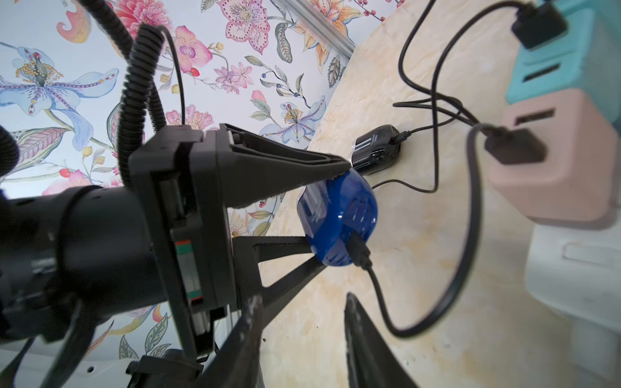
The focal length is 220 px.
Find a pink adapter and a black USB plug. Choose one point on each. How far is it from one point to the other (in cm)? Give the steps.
Pink adapter: at (559, 189), depth ≈ 8.1 cm
Black USB plug: at (540, 25), depth ≈ 9.8 cm
Difference in the image plane ≈ 7.0 cm
Depth difference = 9.8 − 8.1 = 1.7 cm
Distance = √(difference in the image plane² + depth difference²) = √(7.0² + 1.7²) = 7.2 cm
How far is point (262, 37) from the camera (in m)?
0.618
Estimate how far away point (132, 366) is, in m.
0.248
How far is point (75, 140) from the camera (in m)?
0.475
